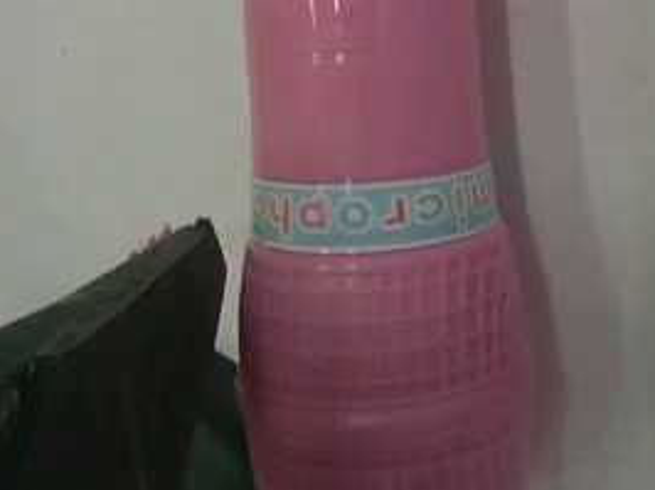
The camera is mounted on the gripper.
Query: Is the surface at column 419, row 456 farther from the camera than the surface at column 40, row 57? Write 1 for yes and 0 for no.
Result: 0
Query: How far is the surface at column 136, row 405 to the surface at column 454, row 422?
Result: 4.1 cm
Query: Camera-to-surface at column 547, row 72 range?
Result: 15.0 cm
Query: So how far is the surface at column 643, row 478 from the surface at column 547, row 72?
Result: 7.0 cm
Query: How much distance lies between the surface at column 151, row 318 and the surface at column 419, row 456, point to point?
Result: 3.9 cm
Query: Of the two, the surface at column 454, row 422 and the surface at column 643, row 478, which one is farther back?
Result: The surface at column 643, row 478
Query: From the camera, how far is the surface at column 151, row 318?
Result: 12.7 cm
